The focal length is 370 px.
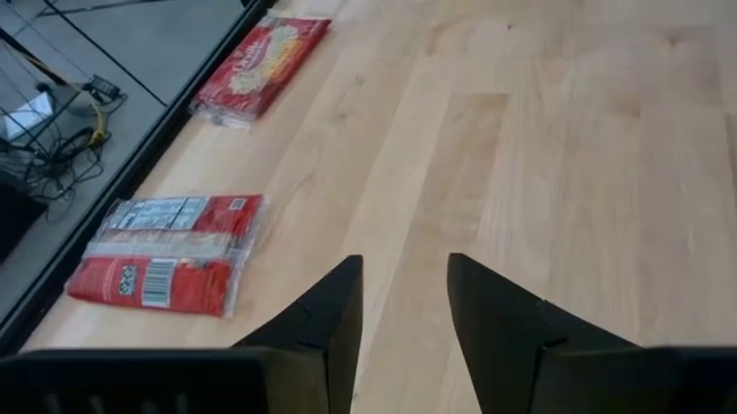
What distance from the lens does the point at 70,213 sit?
1.907 metres

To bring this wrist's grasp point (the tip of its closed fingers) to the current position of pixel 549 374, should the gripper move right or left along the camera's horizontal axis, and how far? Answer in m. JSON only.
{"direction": "right", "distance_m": 0.017}

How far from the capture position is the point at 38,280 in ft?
1.103

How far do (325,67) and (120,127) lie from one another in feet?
7.720

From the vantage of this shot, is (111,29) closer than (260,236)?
No

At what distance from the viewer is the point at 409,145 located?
12.20 inches

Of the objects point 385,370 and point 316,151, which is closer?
point 385,370

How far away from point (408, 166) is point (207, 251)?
174 millimetres

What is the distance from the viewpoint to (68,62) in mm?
2735

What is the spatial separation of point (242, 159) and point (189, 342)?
17.4 cm

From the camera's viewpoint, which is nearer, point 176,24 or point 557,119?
point 557,119

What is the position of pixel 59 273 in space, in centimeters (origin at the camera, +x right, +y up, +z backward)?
(-28.6, -5.7, -33.8)

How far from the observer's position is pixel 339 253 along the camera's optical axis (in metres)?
0.274

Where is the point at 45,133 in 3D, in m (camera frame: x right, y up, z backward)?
(-1.908, 0.451, -2.160)

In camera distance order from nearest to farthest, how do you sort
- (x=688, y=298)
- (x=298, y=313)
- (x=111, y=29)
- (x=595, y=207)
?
(x=298, y=313) → (x=688, y=298) → (x=595, y=207) → (x=111, y=29)

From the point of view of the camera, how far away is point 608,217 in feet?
0.755

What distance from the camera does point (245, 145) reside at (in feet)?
1.226

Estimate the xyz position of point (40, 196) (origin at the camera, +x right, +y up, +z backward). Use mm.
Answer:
(-1784, 80, -1991)

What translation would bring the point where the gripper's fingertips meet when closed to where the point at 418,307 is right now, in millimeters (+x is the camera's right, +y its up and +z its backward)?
(20, -42, -125)

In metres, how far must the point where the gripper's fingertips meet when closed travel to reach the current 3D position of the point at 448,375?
0.128

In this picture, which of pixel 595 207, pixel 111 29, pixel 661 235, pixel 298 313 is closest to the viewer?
pixel 298 313

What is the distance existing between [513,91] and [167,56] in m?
2.771

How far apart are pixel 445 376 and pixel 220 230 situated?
0.207 metres

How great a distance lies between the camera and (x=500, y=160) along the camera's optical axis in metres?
0.276

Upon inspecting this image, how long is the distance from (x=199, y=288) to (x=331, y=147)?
15.9 centimetres

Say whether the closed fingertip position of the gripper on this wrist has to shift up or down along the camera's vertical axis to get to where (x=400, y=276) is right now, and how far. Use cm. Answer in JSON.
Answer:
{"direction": "down", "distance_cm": 2.5}

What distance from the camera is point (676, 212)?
0.723ft
